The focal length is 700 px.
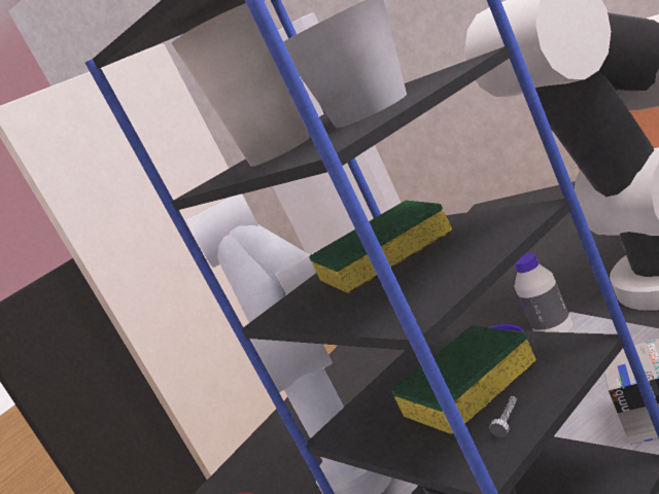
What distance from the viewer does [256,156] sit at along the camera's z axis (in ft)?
1.832

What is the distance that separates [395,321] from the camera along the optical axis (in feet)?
1.639

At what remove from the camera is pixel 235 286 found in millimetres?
806

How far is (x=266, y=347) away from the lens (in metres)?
0.749

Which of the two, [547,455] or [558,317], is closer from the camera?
[547,455]

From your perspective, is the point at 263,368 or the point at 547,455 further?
the point at 547,455

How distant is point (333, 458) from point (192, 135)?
5.263 ft

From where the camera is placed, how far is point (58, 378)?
1.925 meters

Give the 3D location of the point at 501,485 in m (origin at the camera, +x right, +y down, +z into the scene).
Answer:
(0.122, 0.169, 0.498)

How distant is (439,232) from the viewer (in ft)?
2.032

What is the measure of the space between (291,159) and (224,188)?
0.063 metres

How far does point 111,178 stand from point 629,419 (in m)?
1.535

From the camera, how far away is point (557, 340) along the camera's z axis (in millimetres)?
641

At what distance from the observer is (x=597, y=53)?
76.4 cm

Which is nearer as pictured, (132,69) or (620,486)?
(620,486)

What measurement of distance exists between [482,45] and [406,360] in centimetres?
36.6

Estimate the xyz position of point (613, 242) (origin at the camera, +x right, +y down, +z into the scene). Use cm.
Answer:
(44.9, -0.7, 111.3)
